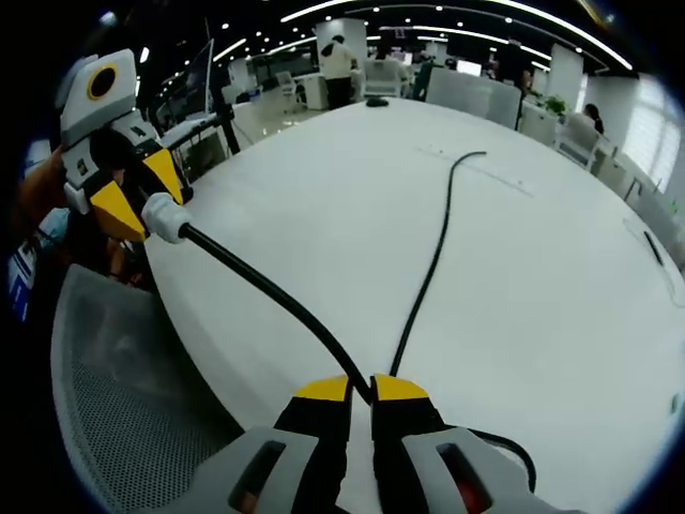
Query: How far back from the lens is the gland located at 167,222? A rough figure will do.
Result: 8 cm
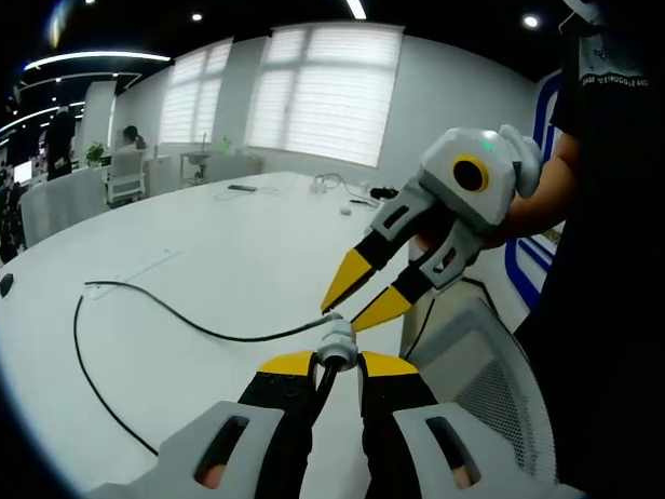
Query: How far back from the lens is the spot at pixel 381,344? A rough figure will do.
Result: 38 cm
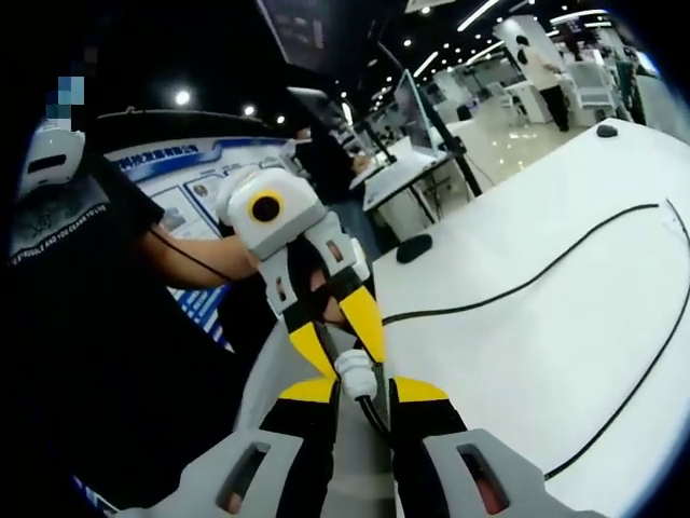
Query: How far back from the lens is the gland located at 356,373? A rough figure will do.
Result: 11 cm
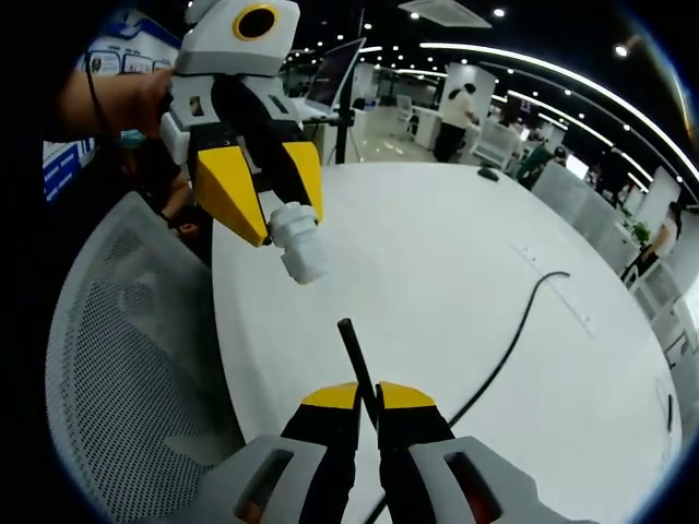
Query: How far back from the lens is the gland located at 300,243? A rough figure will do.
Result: 9 cm
